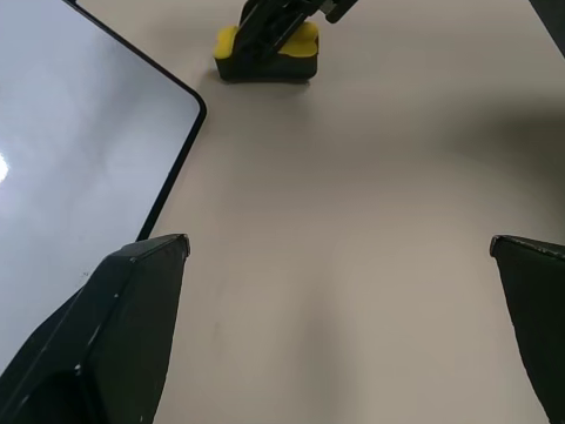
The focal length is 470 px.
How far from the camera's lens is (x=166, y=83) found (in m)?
0.29

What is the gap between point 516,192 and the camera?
235 mm

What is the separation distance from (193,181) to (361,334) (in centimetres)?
12.2

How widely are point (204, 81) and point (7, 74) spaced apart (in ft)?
0.39

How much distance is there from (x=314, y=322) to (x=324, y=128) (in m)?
0.13

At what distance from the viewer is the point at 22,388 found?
0.06 m

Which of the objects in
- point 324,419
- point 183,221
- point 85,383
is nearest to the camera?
point 85,383

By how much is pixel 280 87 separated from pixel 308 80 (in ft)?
0.06

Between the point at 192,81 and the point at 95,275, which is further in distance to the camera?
the point at 192,81

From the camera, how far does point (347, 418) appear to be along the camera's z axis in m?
0.17

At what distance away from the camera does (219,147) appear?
27.0cm

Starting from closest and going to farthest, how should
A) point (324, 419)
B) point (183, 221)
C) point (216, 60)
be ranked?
point (324, 419) → point (183, 221) → point (216, 60)

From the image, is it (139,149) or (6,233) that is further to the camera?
(139,149)

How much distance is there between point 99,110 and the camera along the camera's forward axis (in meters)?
0.25

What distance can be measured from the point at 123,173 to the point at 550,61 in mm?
290

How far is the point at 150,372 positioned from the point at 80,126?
192 millimetres

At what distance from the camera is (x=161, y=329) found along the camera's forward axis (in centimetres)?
8.5

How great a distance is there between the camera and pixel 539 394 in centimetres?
8.0

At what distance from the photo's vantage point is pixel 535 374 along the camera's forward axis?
3.20 inches

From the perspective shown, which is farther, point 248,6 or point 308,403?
point 248,6

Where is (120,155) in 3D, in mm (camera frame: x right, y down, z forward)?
(-84, -29, 245)

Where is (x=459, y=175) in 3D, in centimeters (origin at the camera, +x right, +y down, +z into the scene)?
(9.5, -1.9, 24.4)

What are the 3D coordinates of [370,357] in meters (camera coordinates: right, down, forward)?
(0.035, 0.057, 0.181)
